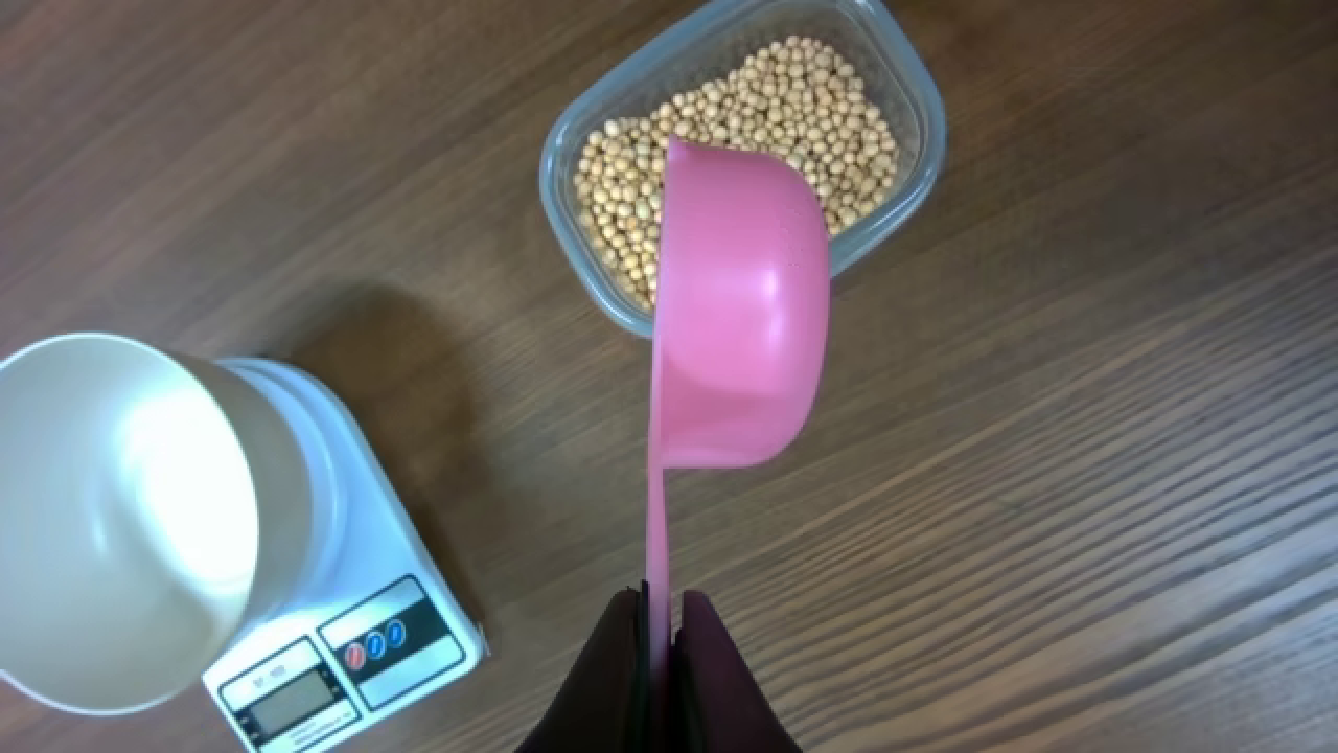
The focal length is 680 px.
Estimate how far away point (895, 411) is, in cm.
33.6
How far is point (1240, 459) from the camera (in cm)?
31.0
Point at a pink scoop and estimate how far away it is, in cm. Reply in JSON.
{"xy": [745, 281], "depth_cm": 12.1}
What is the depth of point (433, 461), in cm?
37.6
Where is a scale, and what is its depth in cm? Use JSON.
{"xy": [368, 641], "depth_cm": 36.3}
